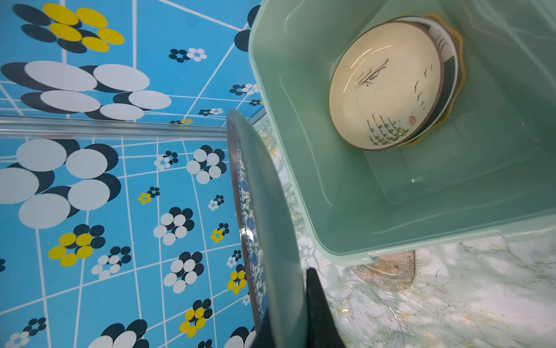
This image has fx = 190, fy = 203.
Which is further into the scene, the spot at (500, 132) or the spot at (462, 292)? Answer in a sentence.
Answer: Of the two, the spot at (500, 132) and the spot at (462, 292), the farther is the spot at (462, 292).
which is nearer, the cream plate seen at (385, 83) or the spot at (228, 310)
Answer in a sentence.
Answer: Between the cream plate seen at (385, 83) and the spot at (228, 310), the one more in the foreground is the cream plate seen at (385, 83).
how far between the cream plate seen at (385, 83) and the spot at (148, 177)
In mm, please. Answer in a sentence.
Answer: The vector from the cream plate seen at (385, 83) to the spot at (148, 177) has a length of 695 millimetres.
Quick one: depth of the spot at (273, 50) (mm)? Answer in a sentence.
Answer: The spot at (273, 50) lies at roughly 344 millimetres from the camera.
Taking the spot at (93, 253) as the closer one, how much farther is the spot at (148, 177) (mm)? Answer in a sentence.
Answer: Relative to the camera, the spot at (148, 177) is deeper than the spot at (93, 253) by 108 millimetres.
